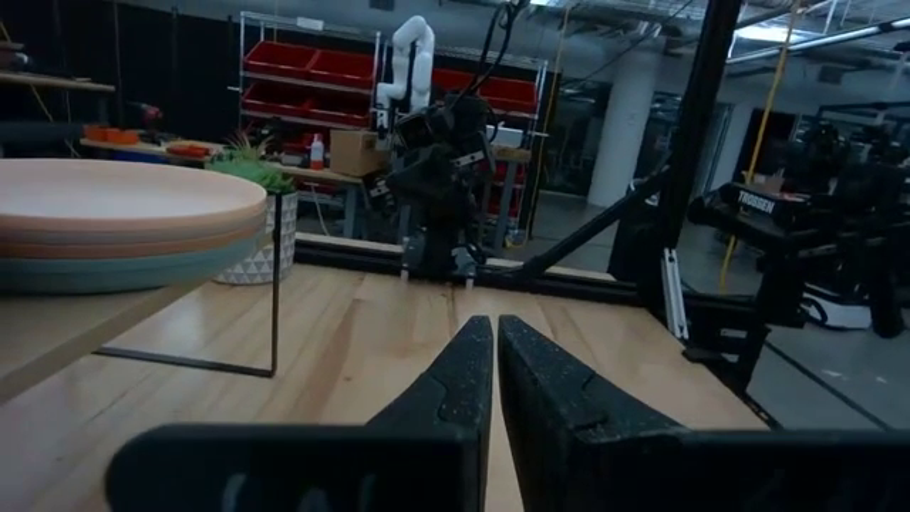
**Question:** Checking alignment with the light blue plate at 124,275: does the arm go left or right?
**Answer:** Left

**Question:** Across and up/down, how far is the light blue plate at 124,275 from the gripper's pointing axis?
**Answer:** Left 0.183 meters, then down 0.032 meters

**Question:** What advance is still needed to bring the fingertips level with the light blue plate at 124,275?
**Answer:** 0.122 meters

